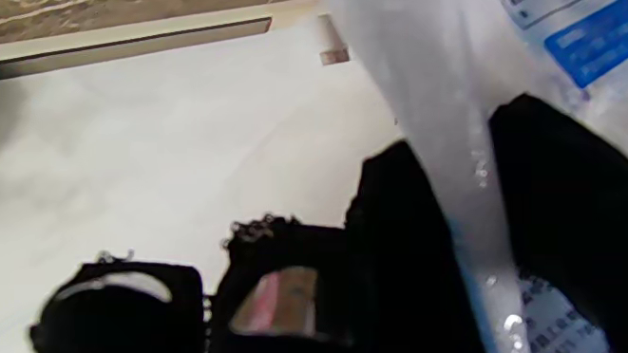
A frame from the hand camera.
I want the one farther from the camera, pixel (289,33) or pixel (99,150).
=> Pixel (289,33).
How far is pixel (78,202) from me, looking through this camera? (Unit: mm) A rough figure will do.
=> 613mm.
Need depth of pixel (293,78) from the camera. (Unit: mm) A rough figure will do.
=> 730mm.
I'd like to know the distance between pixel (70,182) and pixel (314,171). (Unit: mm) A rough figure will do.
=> 283mm.
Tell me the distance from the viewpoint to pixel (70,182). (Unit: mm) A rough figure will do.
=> 615mm.
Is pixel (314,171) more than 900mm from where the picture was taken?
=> No.
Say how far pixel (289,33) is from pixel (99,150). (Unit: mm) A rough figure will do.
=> 287mm.
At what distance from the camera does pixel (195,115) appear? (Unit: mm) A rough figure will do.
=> 676mm.
